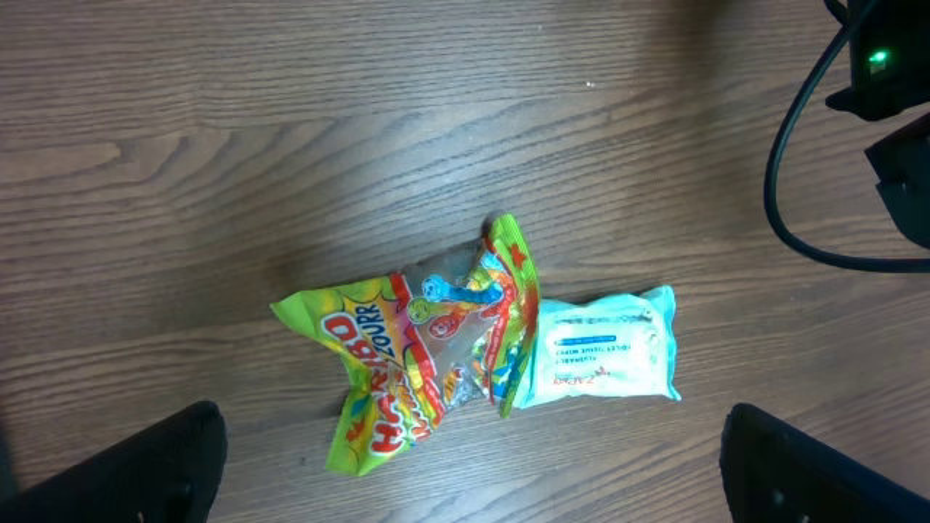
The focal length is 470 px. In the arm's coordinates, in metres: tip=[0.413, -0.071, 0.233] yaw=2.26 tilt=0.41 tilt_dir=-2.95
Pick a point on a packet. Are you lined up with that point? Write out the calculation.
Packet: at (605, 349)
Going straight down, the gripper lands at: (400, 283)
Offset right in the picture ≈ 0.143 m
Offset up in the picture ≈ -0.051 m
Picture right, in the arm's axes = (cos(yaw), sin(yaw)) = (cos(2.26), sin(2.26)) = (-0.636, 0.772)
Picture up, in the arm's axes = (-sin(yaw), cos(yaw)) = (-0.772, -0.636)
Move = offset right * picture right + offset up * picture up = 0.143 * (-0.636, 0.772) + (-0.051) * (-0.772, -0.636) = (-0.052, 0.143) m
Goal = tip + move = (0.413, -0.071) + (-0.052, 0.143) = (0.361, 0.072) m
Distance to move = sqrt((-0.052)^2 + 0.143^2) = 0.152 m
Lined up (within 0.02 m)? 0.152 >= 0.02, so no
